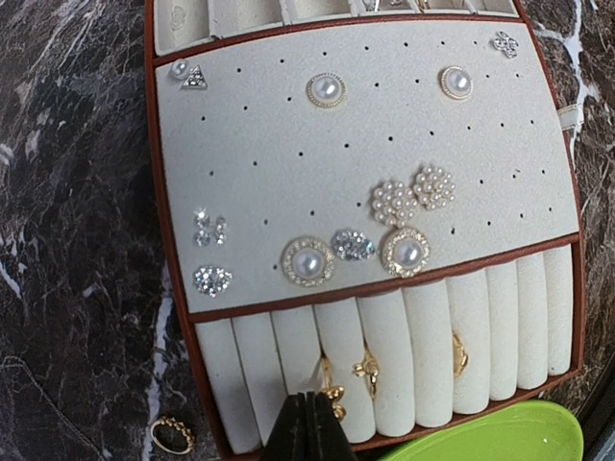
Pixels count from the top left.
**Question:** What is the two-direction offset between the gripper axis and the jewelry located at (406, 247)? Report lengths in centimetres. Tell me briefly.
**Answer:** Approximately 3.0 cm to the right and 4.3 cm up.

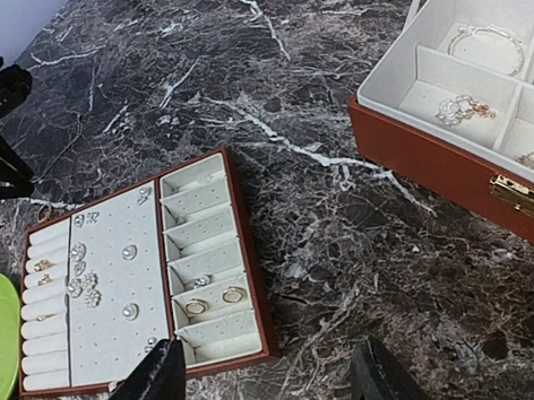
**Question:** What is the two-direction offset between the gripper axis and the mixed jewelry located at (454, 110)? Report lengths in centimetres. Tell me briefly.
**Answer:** Approximately 13.4 cm to the right and 1.0 cm up.

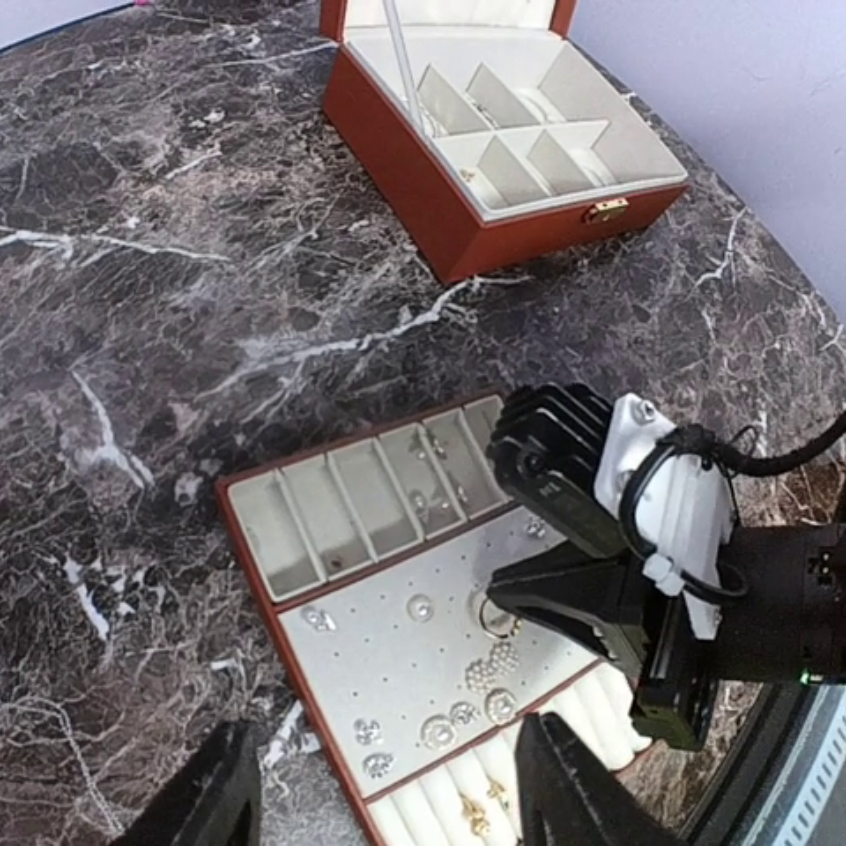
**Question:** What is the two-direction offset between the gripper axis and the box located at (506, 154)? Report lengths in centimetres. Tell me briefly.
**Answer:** Approximately 8.4 cm to the right and 10.2 cm up.

